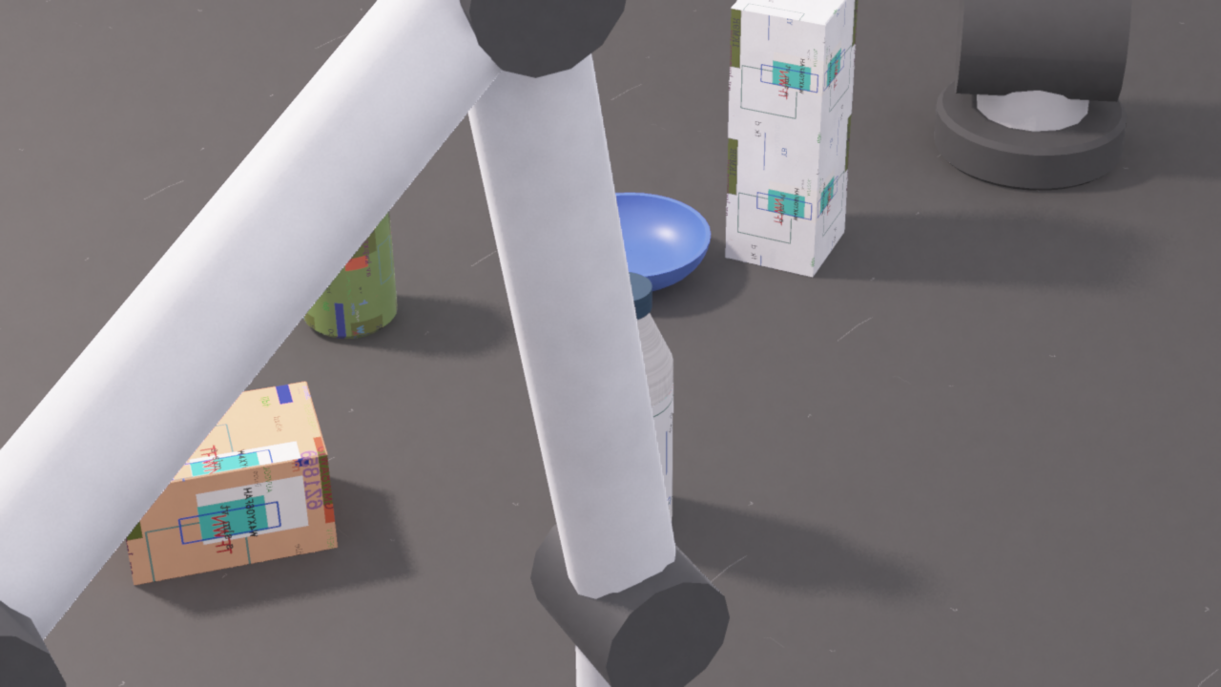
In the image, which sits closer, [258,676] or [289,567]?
[258,676]

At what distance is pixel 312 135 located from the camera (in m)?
0.649

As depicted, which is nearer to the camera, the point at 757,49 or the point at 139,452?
the point at 139,452

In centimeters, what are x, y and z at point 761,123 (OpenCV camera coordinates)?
(9.9, -14.4, 137.9)

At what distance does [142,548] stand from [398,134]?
1.854 feet

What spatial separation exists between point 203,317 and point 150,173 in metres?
0.960

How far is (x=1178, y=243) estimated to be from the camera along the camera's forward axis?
1.457 metres

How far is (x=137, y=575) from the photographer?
1.166 metres

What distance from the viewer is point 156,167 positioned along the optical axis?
1.563 metres

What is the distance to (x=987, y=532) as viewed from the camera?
1.200m

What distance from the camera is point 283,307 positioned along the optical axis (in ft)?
2.107

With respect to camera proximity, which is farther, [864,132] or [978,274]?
[864,132]

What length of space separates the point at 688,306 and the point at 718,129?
0.815 ft

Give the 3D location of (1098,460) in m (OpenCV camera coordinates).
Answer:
(0.290, 0.070, 1.255)

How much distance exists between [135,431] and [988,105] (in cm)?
102.3

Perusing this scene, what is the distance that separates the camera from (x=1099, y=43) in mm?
1466

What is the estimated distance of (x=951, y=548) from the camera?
118.9cm
